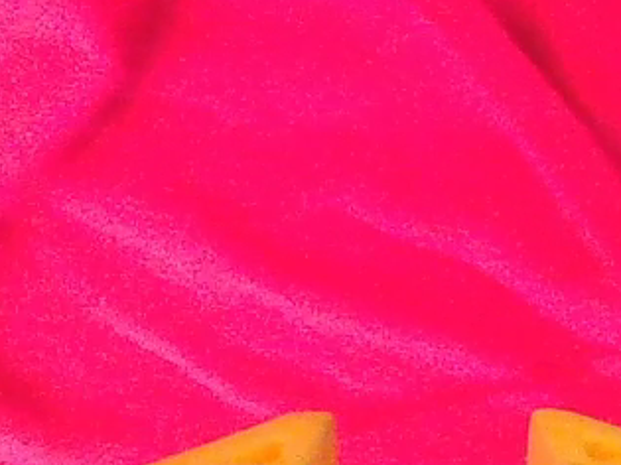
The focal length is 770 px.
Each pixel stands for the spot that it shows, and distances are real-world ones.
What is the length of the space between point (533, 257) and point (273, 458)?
0.302 feet

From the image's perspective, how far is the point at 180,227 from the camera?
0.599 feet

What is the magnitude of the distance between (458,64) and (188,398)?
0.10m

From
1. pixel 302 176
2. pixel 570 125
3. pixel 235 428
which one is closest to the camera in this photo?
pixel 570 125

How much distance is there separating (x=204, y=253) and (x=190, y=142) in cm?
2.5

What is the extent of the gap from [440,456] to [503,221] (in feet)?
0.18

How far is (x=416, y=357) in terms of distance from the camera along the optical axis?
170mm

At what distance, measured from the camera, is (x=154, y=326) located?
0.627 feet

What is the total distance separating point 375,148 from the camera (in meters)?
0.16

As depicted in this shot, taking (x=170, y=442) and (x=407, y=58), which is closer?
(x=407, y=58)

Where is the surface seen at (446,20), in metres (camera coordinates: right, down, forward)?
(0.027, -0.043, 0.151)

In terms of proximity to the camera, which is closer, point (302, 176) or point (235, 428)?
point (302, 176)

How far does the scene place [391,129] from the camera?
0.16 meters

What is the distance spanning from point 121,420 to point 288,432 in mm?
124

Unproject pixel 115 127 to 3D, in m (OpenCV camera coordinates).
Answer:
(-0.044, -0.025, 0.184)

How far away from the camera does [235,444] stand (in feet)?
0.28

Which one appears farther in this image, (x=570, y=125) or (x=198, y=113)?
(x=198, y=113)

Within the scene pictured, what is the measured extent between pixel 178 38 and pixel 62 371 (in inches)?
3.43

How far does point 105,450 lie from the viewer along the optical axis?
204 mm

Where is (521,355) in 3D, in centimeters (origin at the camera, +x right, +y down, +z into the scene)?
(4.5, 2.6, 16.3)

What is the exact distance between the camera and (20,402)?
0.21m

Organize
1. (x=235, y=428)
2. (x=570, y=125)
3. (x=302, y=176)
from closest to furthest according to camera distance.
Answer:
(x=570, y=125) < (x=302, y=176) < (x=235, y=428)

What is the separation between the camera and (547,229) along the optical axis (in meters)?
0.15
